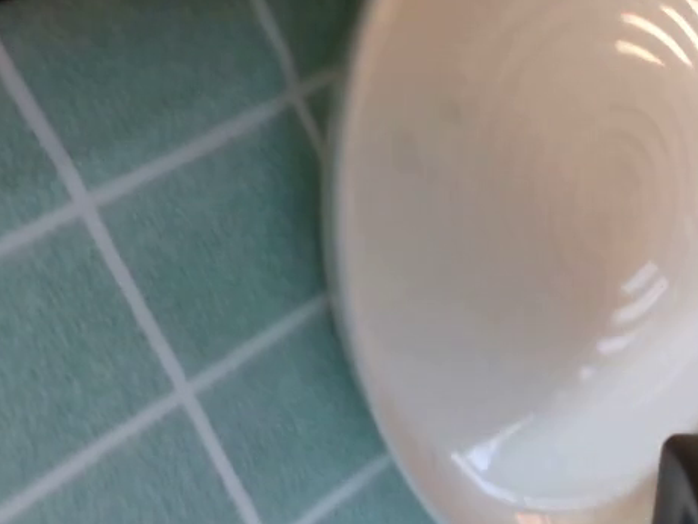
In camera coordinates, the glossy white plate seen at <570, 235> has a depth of 23.1cm.
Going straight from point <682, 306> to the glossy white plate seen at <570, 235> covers 5.1cm.
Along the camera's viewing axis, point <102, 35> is 17.5cm out.
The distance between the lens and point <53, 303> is 17.2cm.
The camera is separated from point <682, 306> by 25.7cm.
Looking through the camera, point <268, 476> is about 19.7cm away.
